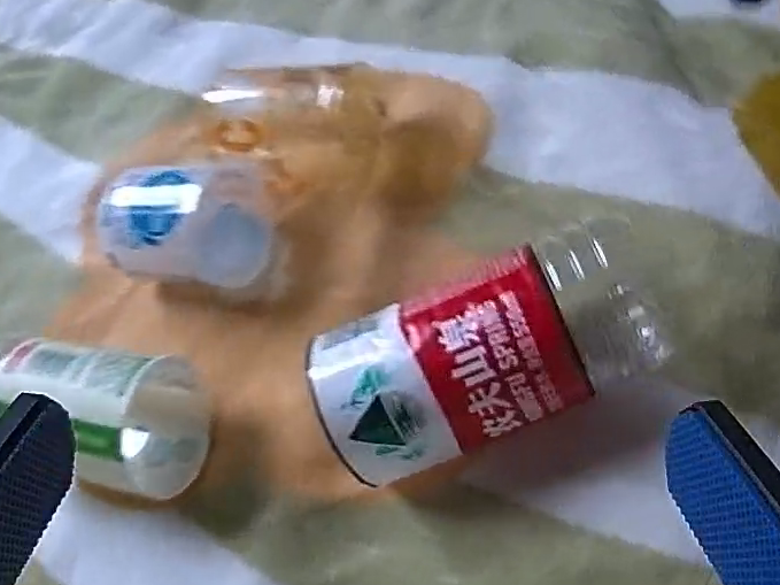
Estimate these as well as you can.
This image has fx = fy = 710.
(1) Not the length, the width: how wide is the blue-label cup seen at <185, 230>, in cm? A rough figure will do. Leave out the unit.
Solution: 6
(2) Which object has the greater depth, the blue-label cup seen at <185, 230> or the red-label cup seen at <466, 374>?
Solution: blue-label cup
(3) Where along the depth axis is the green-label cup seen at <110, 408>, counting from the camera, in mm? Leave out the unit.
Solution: 258
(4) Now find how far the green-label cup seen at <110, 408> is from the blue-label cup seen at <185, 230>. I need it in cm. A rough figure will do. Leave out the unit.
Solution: 9
